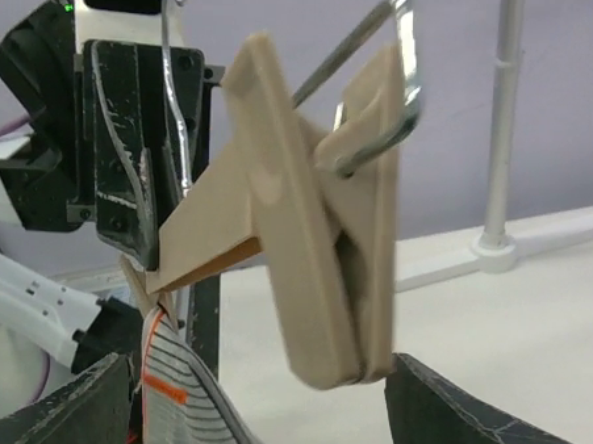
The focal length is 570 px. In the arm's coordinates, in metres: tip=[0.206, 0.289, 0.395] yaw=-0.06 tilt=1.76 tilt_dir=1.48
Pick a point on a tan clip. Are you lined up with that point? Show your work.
Tan clip: pixel (275, 202)
Spot straight below the gripper: (256, 363)
Offset right in the picture ≈ 0.014 m
Offset up in the picture ≈ -0.023 m, ignoring height (the point only appears above the landing spot because of the viewpoint)
Picture right, in the arm's axes = (cos(yaw), sin(yaw)) = (cos(-0.06), sin(-0.06)) = (0.998, -0.060)
Picture up, in the arm's axes = (-sin(yaw), cos(yaw)) = (0.060, 0.998)
Move = offset right × picture right + offset up × picture up = 0.014 × (0.998, -0.060) + (-0.023) × (0.060, 0.998) = (0.013, -0.024) m
New position = tip + move = (0.206, 0.289) + (0.013, -0.024) = (0.219, 0.265) m
Distance to move = √(0.013² + (-0.024)²) = 0.027 m
Lined up (within 0.02 m)? 0.027 ≥ 0.02, so no
